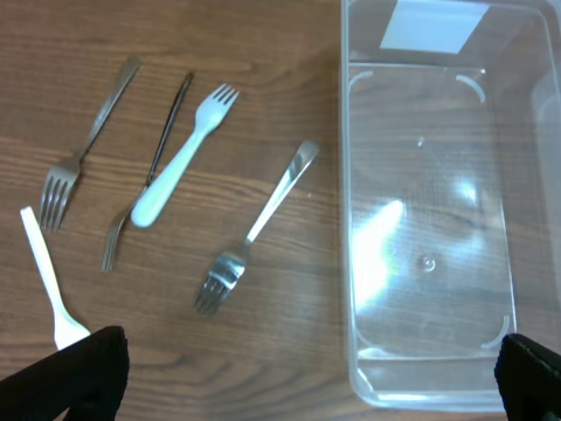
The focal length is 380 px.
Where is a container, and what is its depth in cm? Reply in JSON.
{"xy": [475, 243], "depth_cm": 36.2}
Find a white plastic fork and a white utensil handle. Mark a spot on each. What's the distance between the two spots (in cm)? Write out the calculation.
White plastic fork: pixel (215, 105), depth ≈ 36.3 cm
White utensil handle: pixel (153, 199), depth ≈ 34.0 cm
Offset in the image plane ≈ 10.3 cm
Depth offset = 36.3 - 34.0 = 2.3 cm
Straight-line distance = sqrt(offset in the image plane^2 + depth offset^2) = sqrt(10.3^2 + 2.3^2) = 10.6 cm
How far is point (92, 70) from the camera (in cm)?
36.9
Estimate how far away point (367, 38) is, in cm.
35.5
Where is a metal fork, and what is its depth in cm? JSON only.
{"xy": [62, 176], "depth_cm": 33.5}
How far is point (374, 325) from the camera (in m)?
0.34
